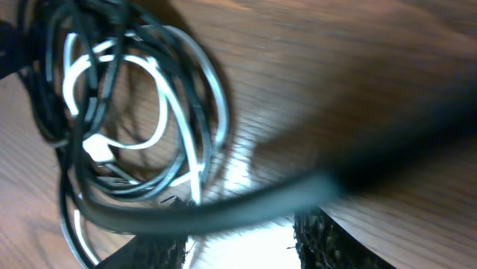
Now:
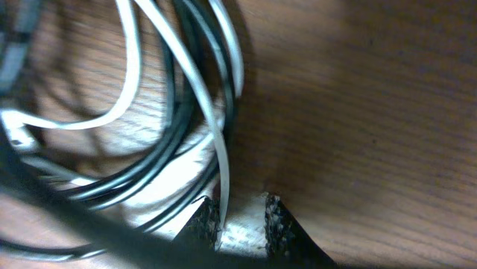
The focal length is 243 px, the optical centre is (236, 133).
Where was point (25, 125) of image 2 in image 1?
[108, 145]
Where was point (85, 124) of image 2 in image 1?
[137, 146]
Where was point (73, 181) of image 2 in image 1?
[130, 182]
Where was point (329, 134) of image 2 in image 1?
[289, 167]
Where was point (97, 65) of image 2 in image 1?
[146, 111]
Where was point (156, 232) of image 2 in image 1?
hidden
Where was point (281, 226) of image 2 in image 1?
on the gripper
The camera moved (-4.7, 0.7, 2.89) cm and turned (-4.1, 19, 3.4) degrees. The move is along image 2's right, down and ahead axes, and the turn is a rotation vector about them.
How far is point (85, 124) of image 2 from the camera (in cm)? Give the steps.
In image 1: (137, 146)
Lens distortion: small
With the camera's turn undone = (137, 146) rotated by (4.1, -19, -3.4) degrees = (25, 139)
Disparity in x = 25 − 85 = -60 px
Pixels from centre = 25 − 236 = -211 px
Depth = (focal length × move right − pixels from centre × move ahead) ÷ disparity = (243 × (-4.7) − (-211) × 2.89) ÷ (-60) = (-1142.1 − (-609.79)) ÷ (-60) = -532.31 ÷ (-60) = 8.9 cm
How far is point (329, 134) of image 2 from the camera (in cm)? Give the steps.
In image 1: (289, 167)
Lens distortion: small
With the camera's turn undone = (289, 167) rotated by (4.1, -19, -3.4) degrees = (209, 148)
Disparity in x = 209 − 329 = -120 px
Pixels from centre = 209 − 236 = -27 px
Depth = (focal length × move right − pixels from centre × move ahead) ÷ disparity = (243 × (-4.7) − (-27) × 2.89) ÷ (-120) = (-1142.1 − (-78.03)) ÷ (-120) = -1064.07 ÷ (-120) = 8.9 cm
